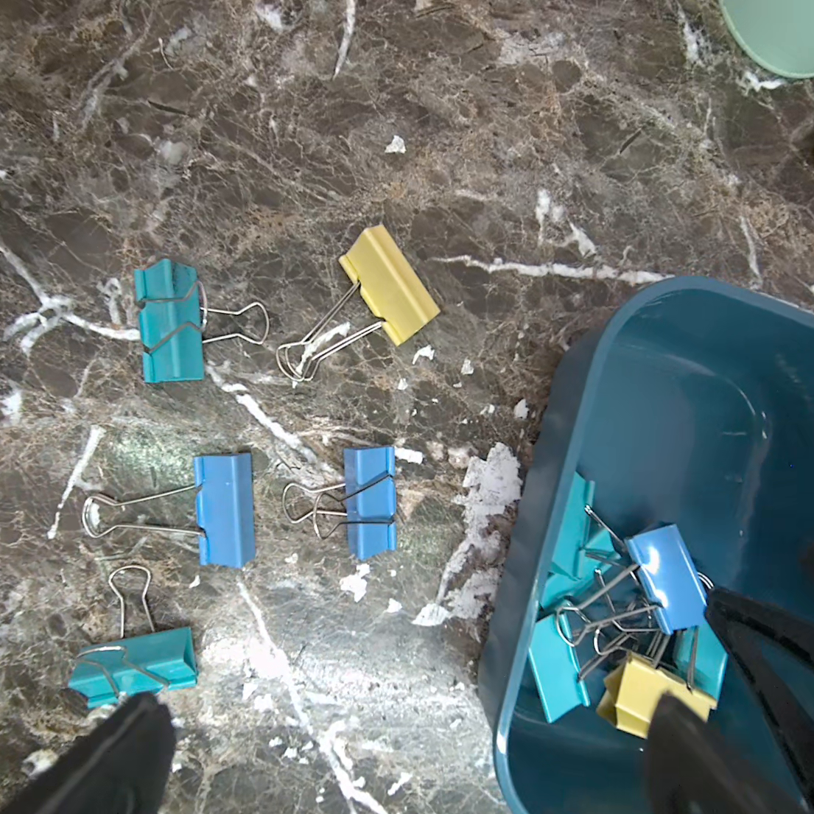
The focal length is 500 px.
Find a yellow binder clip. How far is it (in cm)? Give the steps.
Pixel: (398, 298)
Edge pixels: (282, 371), (410, 264)
Span in pixels = √((410 − 282)² + (371 − 264)²) = 167 px
Real span ≈ 8.2 cm
Depth = focal length × real span ÷ span in pixels = 500 × 8.2 ÷ 167 = 24.6 cm
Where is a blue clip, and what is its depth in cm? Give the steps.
Pixel: (672, 586)
Edge pixels: (643, 590), (695, 568)
Span in pixels = √((695 − 643)² + (590 − 568)²) = 56 px
Real span ≈ 2.8 cm
Depth = focal length × real span ÷ span in pixels = 500 × 2.8 ÷ 56 = 25.0 cm
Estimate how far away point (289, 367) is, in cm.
25.5
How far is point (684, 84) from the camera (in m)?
0.28
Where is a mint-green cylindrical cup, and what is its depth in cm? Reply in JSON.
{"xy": [800, 37], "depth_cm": 26.8}
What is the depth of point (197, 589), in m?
0.25
